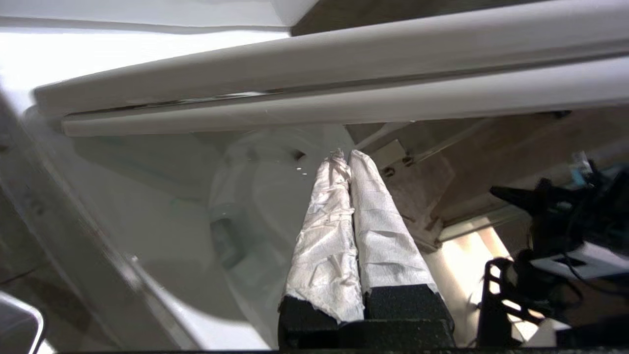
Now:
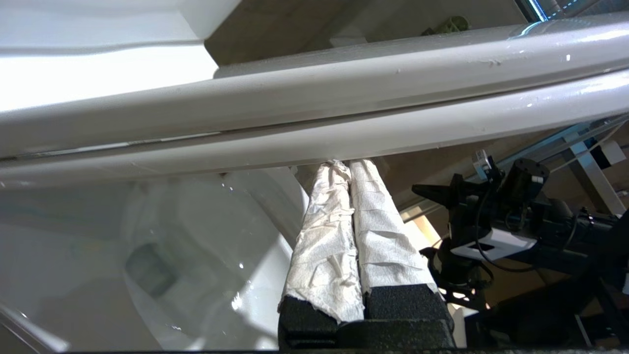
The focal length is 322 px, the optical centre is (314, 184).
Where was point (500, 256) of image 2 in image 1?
[594, 275]
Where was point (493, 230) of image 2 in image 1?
[586, 244]
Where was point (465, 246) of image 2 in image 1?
[549, 259]
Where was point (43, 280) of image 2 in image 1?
[147, 229]
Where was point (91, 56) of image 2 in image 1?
[194, 36]
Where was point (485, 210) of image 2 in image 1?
[579, 220]
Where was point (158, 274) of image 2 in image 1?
[229, 249]
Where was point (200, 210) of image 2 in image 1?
[273, 191]
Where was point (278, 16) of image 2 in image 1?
[354, 13]
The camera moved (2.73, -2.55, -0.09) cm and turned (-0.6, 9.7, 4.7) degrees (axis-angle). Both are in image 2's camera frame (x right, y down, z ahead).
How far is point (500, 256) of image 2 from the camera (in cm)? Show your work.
Match in image 1: (594, 275)
Lens distortion: small
Without the rotation = (594, 275) rotated by (0.6, -9.7, -4.7) degrees = (515, 242)
Parallax in x = 515 - 500 = 15 px
Pixels from centre = 515 - 314 = 201 px
Depth = (focal length * move right - pixels from centre * move ahead) / parallax = (322 * 2.73 - 201 * (-0.09)) / 15 = (879.06 - (-18.09)) / 15 = 897.15 / 15 = 59.8 cm
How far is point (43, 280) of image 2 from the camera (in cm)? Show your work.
Match in image 1: (147, 229)
Lens distortion: small
Without the rotation = (147, 229) rotated by (0.6, -9.7, -4.7) degrees = (76, 248)
Parallax in x = 76 - 43 = 33 px
Pixels from centre = 76 - 314 = -238 px
Depth = (focal length * move right - pixels from centre * move ahead) / parallax = (322 * 2.73 - (-238) * (-0.09)) / 33 = (879.06 - 21.42) / 33 = 857.64 / 33 = 26.0 cm
